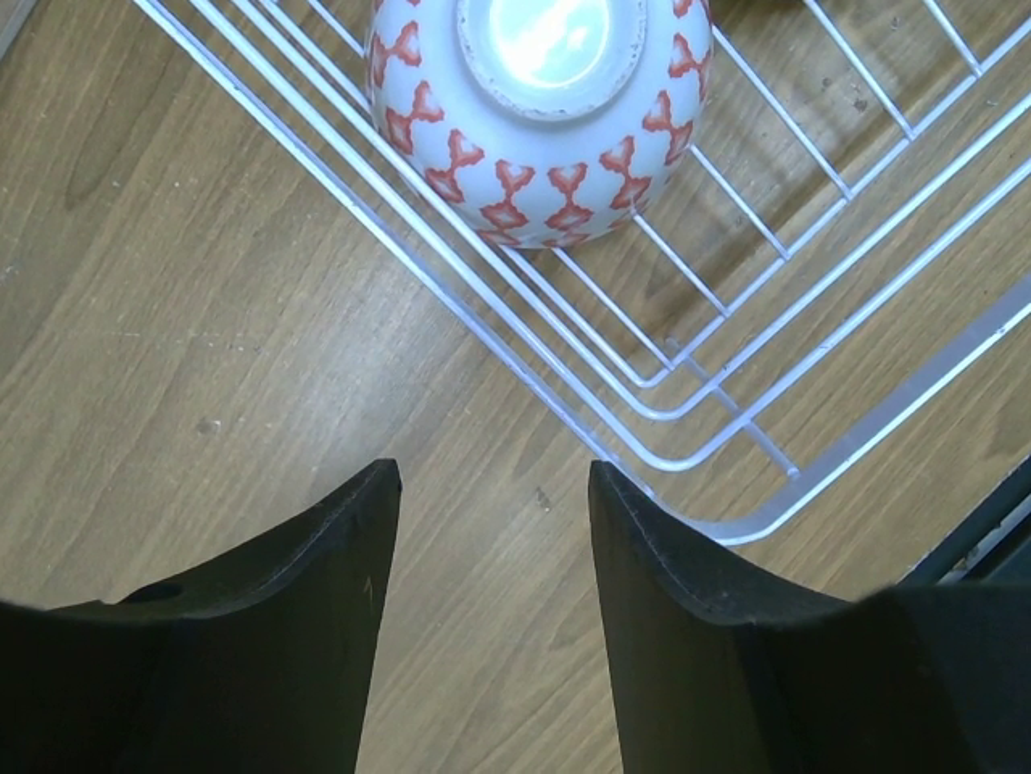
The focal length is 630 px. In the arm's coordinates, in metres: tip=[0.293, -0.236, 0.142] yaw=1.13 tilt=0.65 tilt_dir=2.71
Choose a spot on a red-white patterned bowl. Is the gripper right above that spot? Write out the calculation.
Red-white patterned bowl: at (545, 113)
Where the gripper would land: (507, 373)
Error right in the picture ≈ 0.013 m
Error up in the picture ≈ 0.087 m
Picture right, in the arm's axes = (cos(yaw), sin(yaw)) = (cos(1.13), sin(1.13)) = (0.427, 0.904)
Picture up, in the arm's axes = (-sin(yaw), cos(yaw)) = (-0.904, 0.427)
Move = error right × picture right + error up × picture up = 0.013 × (0.427, 0.904) + 0.087 × (-0.904, 0.427) = (-0.073, 0.049) m
Target = tip + move = (0.293, -0.236) + (-0.073, 0.049) = (0.220, -0.187) m
Length of the move = √((-0.073)² + 0.049²) = 0.088 m
Lined up (within 0.02 m)? 0.088 ≥ 0.02, so no
